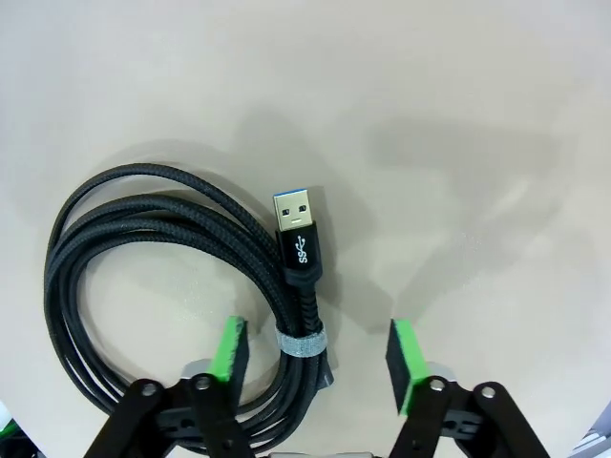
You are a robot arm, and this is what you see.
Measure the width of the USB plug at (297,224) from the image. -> 14 mm.
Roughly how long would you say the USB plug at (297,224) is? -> 35 mm.
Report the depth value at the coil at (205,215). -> 118 mm.
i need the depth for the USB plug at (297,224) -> 119 mm.
